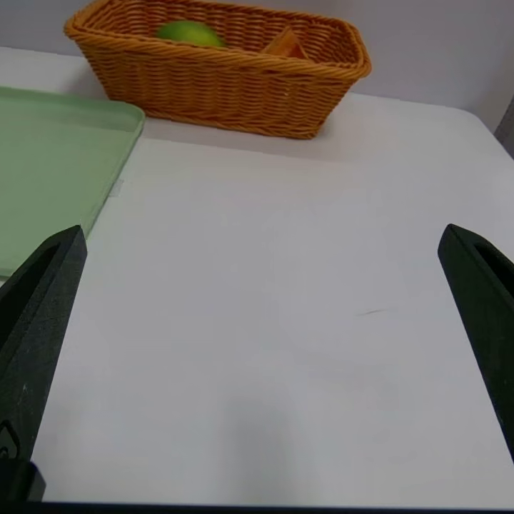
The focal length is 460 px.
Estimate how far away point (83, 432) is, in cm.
22.1
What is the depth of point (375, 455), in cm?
22.7
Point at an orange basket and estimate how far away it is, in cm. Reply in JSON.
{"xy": [234, 88], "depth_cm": 44.7}
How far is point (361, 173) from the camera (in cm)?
44.9
